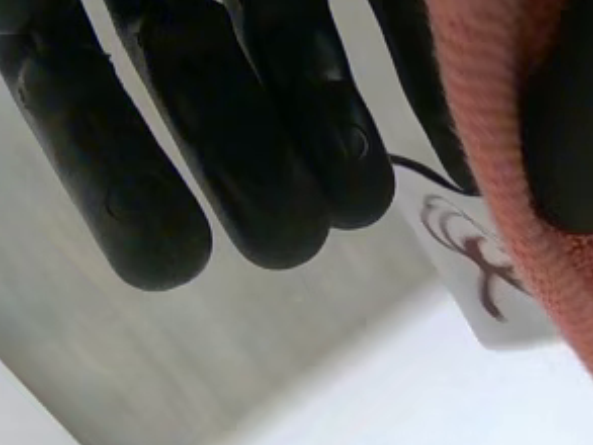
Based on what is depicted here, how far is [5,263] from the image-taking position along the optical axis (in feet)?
2.082

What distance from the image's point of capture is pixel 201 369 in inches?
25.80

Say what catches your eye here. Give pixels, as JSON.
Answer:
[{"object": "small white label", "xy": [478, 259]}]

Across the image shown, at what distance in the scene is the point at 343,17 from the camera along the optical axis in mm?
625

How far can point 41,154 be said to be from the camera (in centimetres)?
62.6

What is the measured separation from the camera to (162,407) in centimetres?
65.8

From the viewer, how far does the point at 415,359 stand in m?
0.639

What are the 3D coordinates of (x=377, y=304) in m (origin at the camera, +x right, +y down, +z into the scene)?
(0.068, 0.069, 0.658)

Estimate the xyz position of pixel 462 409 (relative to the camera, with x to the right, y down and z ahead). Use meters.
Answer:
(0.119, 0.135, 0.556)

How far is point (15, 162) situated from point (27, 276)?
88 mm

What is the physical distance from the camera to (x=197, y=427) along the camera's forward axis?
662 millimetres

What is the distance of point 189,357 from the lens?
0.654 metres
